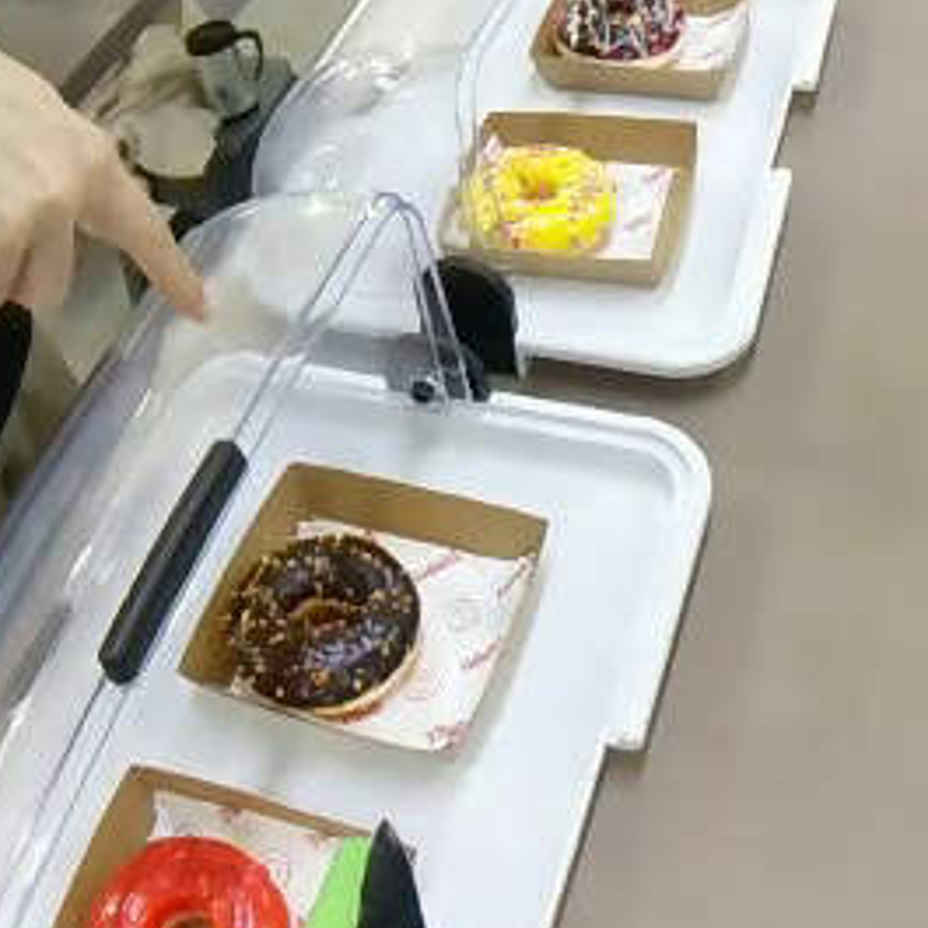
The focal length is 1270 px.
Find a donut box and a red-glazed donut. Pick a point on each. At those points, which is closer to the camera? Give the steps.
Donut box: at (467, 551), depth ≈ 62.4 cm
Red-glazed donut: at (180, 884), depth ≈ 48.7 cm
Depths: 48.7 < 62.4
Closer: red-glazed donut
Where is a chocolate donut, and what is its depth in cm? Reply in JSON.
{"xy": [320, 635], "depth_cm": 56.7}
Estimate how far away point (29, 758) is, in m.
0.38
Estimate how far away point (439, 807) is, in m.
0.54
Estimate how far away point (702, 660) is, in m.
0.59
